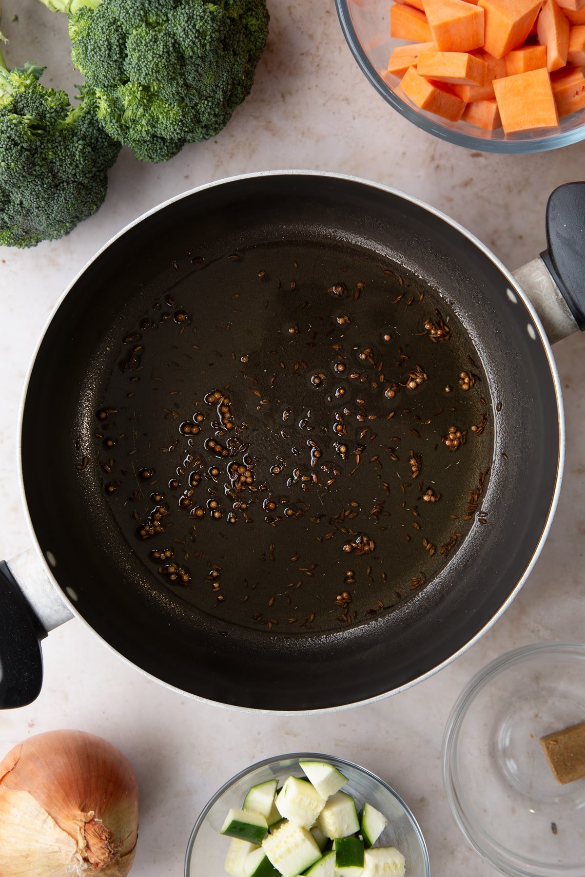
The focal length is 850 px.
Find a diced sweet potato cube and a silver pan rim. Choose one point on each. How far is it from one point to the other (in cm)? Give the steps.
Diced sweet potato cube: at (453, 67), depth ~ 38.9 cm
Silver pan rim: at (539, 336), depth ~ 40.8 cm
Gap across the image ~ 12.9 cm
Depth gap = 40.8 - 38.9 = 1.9 cm
Total distance = sqrt(gap across the image**2 + depth gap**2) = sqrt(12.9**2 + 1.9**2) = 13.0 cm
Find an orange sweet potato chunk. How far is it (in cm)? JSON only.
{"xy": [526, 101], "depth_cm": 39.9}
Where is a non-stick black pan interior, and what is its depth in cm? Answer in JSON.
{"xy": [118, 551], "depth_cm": 46.9}
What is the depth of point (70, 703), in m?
0.475
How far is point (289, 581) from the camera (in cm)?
46.5
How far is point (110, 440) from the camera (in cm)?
46.3
